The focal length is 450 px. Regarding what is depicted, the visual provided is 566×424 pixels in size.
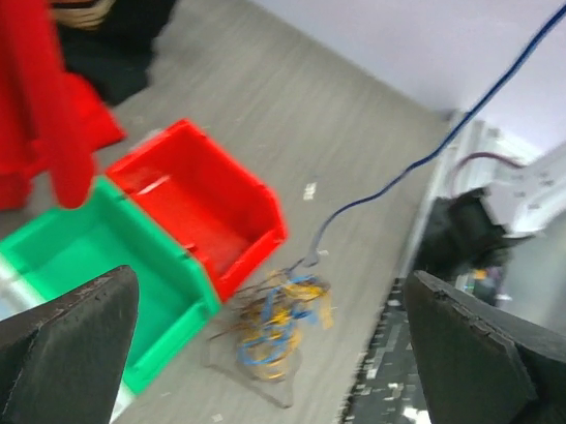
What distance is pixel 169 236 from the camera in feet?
1.448

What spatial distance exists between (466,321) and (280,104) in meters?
0.601

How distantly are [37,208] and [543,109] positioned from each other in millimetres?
743

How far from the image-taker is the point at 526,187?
1.481 feet

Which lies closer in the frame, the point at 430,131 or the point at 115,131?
the point at 115,131

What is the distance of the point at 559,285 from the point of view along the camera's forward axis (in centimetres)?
65.8

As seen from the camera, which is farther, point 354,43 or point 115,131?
point 354,43

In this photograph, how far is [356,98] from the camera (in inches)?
28.56

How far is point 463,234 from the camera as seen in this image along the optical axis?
0.513m

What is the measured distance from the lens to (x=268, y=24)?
749 millimetres

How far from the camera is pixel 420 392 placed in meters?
0.518

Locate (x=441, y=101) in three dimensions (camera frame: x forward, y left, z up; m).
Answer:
(0.784, -0.275, 0.191)

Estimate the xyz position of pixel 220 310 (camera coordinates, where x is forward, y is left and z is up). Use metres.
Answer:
(0.498, 0.070, -0.111)

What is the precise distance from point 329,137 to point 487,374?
598 millimetres

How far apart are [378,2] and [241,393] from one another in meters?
0.600

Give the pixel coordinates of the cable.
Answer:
[459,126]

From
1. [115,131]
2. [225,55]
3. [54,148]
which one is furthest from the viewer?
[225,55]

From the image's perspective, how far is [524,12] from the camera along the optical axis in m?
0.628
